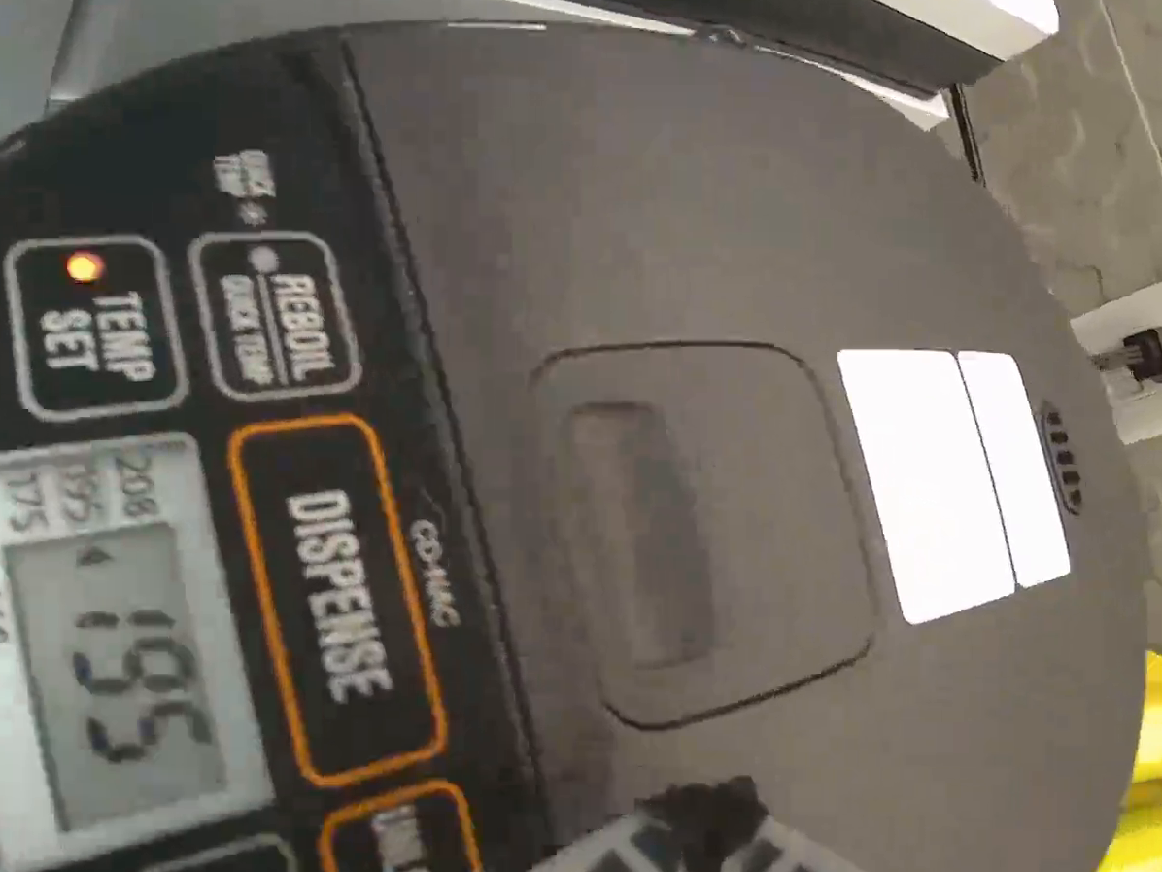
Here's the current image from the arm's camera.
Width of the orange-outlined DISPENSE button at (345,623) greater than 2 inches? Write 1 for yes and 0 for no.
0
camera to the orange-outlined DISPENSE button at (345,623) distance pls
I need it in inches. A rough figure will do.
Around 4 inches
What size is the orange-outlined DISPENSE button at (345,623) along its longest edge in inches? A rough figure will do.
Around 2 inches
